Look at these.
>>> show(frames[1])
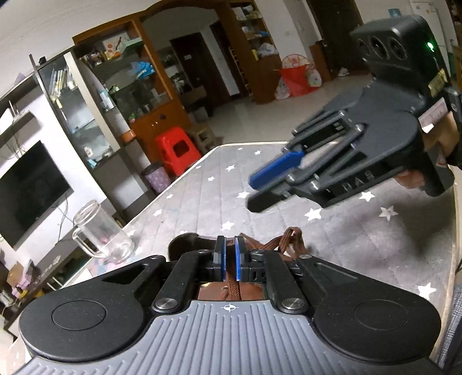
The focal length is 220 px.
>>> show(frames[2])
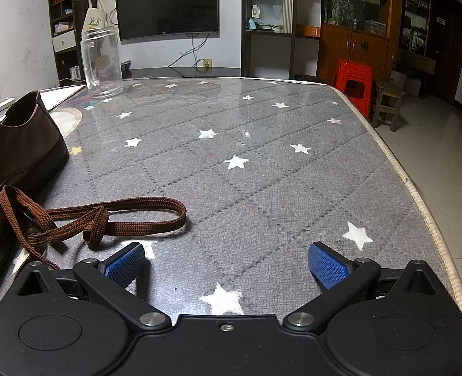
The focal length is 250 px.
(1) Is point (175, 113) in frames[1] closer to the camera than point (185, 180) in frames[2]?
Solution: no
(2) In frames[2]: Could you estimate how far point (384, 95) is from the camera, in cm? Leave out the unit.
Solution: 196.9
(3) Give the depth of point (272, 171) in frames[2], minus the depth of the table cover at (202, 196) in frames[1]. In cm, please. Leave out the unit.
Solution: -26.7
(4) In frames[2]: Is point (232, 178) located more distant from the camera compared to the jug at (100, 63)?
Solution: no
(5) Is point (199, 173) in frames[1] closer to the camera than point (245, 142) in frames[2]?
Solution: no
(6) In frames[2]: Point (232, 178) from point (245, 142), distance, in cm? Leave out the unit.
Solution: 6.5
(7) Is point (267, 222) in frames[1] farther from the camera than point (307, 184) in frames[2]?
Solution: yes
